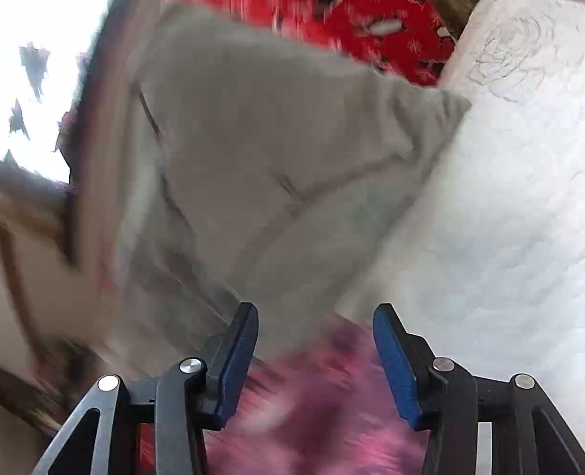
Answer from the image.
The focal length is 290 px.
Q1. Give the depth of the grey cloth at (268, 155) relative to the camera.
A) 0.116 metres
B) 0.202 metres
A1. B

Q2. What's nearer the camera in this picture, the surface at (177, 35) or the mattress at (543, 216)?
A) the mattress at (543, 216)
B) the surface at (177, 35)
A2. A

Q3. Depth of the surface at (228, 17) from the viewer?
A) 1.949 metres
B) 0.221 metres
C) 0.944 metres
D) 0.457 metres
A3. B

